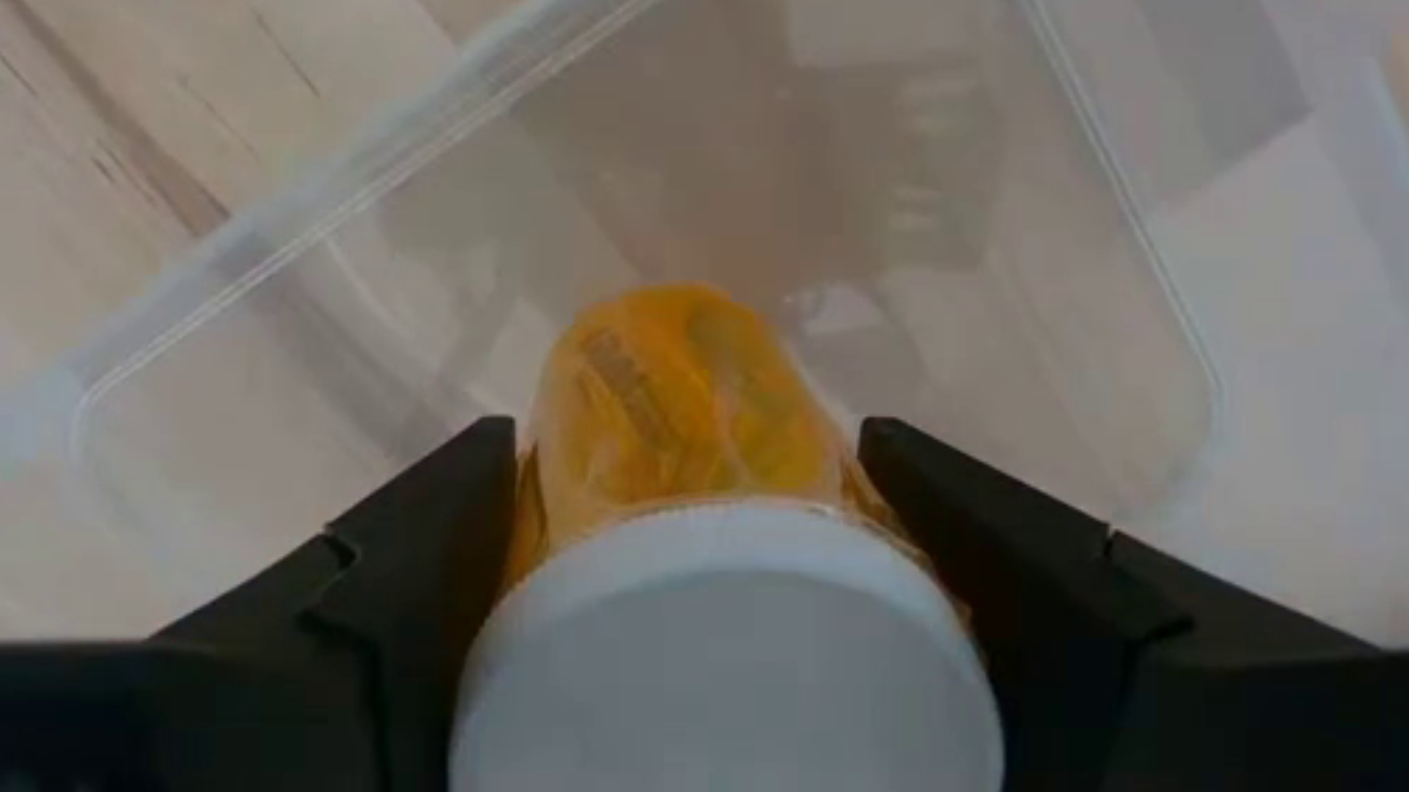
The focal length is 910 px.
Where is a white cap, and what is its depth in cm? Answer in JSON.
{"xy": [726, 653], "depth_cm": 6.9}
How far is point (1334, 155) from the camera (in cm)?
13.0
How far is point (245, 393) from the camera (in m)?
0.154
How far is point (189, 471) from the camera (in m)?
0.161
